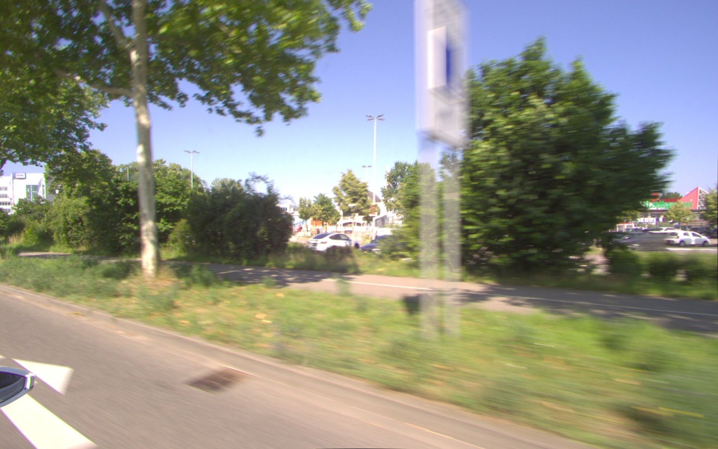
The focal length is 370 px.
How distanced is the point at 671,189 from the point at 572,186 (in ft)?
7.06

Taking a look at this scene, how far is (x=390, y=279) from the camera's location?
11.2 meters

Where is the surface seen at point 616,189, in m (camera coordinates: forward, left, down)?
(9.49, -6.66, -1.04)

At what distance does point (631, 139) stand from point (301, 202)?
43041 mm

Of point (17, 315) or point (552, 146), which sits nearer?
point (17, 315)

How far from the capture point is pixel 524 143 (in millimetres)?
9524

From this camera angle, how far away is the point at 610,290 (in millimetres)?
8758

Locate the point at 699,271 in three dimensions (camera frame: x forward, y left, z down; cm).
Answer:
(1194, -1104, 126)

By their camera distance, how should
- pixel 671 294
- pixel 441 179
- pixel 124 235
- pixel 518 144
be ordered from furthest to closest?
pixel 124 235 → pixel 441 179 → pixel 518 144 → pixel 671 294

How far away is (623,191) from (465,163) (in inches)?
163

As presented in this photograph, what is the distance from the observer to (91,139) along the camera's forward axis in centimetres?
2237

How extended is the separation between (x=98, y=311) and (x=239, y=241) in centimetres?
1164

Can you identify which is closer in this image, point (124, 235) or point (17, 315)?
point (17, 315)

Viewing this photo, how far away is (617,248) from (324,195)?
61115mm

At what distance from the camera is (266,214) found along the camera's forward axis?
56.7ft

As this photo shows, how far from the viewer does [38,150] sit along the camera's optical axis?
787 inches

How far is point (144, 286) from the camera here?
340 inches

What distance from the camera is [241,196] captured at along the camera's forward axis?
20.5 m

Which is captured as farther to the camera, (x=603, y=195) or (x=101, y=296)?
(x=603, y=195)

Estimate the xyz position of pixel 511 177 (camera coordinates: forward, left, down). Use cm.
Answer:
(1009, -417, -144)

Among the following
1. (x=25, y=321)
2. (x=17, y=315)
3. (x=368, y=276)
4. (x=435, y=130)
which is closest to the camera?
(x=435, y=130)

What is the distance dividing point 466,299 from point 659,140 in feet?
25.6

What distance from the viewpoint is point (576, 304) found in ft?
23.6
